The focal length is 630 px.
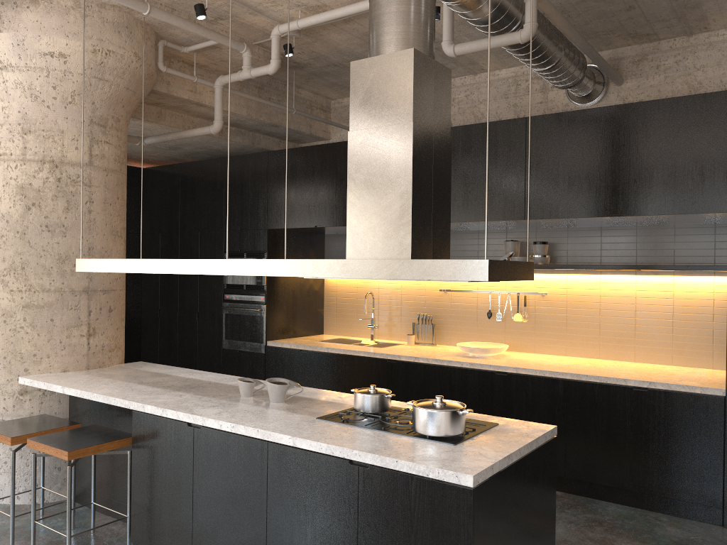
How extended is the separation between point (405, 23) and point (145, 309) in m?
6.09

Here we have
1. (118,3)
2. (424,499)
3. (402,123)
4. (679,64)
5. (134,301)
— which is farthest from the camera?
(134,301)

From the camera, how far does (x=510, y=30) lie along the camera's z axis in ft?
13.6

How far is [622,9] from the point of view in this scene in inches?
193

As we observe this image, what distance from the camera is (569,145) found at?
4.97 metres

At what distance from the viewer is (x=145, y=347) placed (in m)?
8.07

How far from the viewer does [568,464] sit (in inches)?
195

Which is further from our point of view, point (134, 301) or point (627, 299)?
point (134, 301)

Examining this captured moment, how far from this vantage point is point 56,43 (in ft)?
14.5

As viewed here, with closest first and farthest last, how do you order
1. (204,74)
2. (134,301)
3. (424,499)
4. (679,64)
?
(424,499), (679,64), (204,74), (134,301)

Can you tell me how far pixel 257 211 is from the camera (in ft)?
22.7

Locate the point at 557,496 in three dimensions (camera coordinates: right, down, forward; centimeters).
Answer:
(151, 174, 490)

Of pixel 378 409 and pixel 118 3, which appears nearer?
pixel 378 409

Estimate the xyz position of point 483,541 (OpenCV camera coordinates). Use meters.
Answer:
(0.48, 1.07, 2.52)

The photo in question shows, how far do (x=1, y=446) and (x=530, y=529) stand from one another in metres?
3.79

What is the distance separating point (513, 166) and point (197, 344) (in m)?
4.30

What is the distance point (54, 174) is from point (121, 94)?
84 cm

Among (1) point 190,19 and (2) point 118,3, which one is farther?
(1) point 190,19

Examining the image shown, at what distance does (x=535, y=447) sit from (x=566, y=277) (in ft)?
10.8

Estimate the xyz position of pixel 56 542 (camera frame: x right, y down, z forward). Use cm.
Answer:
(-193, 170, 396)

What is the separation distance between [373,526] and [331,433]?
1.65ft

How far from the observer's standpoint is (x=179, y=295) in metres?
7.68

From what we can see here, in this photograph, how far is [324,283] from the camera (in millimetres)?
7672
